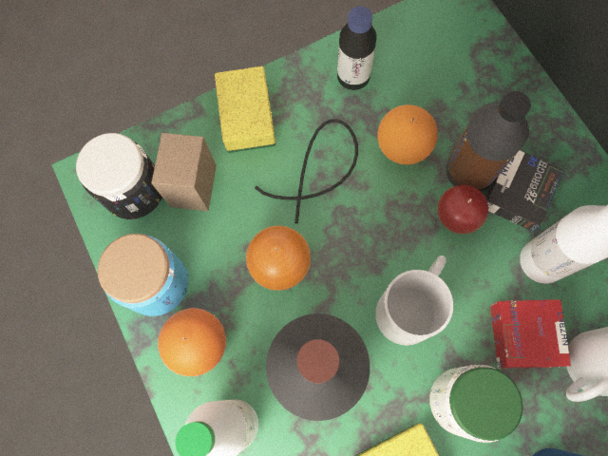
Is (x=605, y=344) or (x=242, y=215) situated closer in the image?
(x=605, y=344)

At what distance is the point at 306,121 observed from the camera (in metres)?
0.788

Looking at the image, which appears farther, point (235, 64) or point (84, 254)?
point (235, 64)

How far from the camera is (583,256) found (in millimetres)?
585

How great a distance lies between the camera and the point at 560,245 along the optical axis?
1.993ft

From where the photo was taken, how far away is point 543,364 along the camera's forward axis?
64.9 centimetres

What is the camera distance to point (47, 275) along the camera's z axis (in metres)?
1.615

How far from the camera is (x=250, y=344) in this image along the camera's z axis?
0.701 metres

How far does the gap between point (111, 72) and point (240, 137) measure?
1255 mm

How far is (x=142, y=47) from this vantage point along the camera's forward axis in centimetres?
182.7

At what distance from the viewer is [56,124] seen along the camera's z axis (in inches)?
69.05

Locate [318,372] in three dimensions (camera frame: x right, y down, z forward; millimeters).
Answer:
(10, 102, 388)

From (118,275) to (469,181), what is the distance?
45.0 centimetres

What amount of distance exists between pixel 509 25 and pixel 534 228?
12.64 inches

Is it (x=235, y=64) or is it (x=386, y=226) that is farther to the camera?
(x=235, y=64)

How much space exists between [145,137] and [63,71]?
48.38 inches

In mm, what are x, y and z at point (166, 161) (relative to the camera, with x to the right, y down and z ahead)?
(-168, -81, 673)

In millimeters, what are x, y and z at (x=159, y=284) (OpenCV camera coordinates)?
(-164, 64, 623)

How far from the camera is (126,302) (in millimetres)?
624

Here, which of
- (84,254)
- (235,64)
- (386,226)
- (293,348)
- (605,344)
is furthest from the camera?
(235,64)

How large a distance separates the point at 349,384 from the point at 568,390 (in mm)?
345

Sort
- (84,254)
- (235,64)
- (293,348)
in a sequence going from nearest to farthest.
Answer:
1. (293,348)
2. (84,254)
3. (235,64)

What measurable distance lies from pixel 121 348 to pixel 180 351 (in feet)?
3.326
